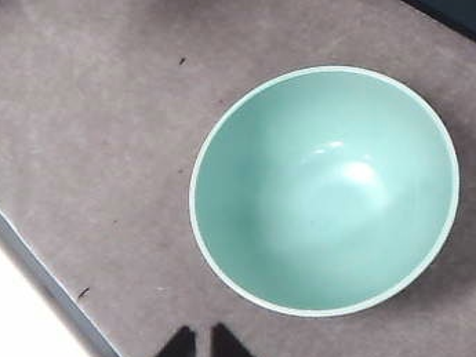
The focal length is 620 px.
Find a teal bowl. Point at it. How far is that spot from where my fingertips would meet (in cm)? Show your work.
Where the fingertips would meet: at (205, 345), depth ≈ 12.3 cm
Teal bowl: at (324, 185), depth ≈ 33.6 cm
Ahead = object depth − fingertip depth = 33.6 − 12.3 = 21.3 cm
Right of the fingertips ≈ 6.6 cm
Down from the fingertips ≈ -3.6 cm
Straight-line distance = √(ahead² + right² + down²) = √(21.3² + 6.6² + (-3.6)²) = 22.6 cm
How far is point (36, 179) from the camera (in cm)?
40.5
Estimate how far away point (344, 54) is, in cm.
36.0
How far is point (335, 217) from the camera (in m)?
0.329
